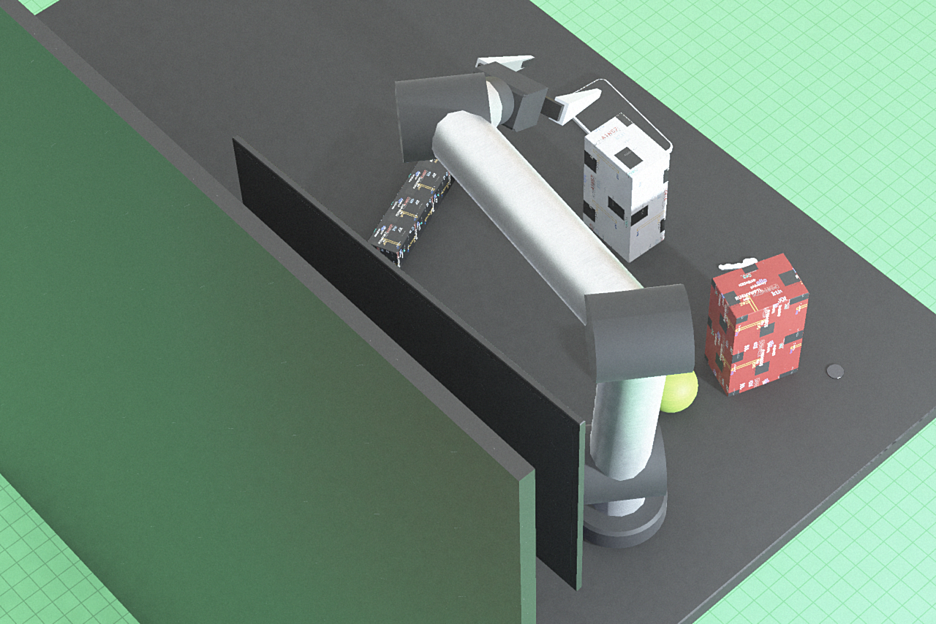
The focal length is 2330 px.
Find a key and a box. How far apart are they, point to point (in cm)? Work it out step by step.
Key: pixel (738, 264), depth: about 301.9 cm
Box: pixel (625, 187), depth: about 292.0 cm
Difference across the image: about 18.1 cm
Depth difference = 301.9 - 292.0 = 9.9 cm
Total distance = sqrt(difference across the image^2 + depth difference^2) = sqrt(18.1^2 + 9.9^2) = 20.6 cm
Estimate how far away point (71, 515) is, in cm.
368.5
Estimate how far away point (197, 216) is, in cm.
240.5
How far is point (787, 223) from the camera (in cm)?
306.2
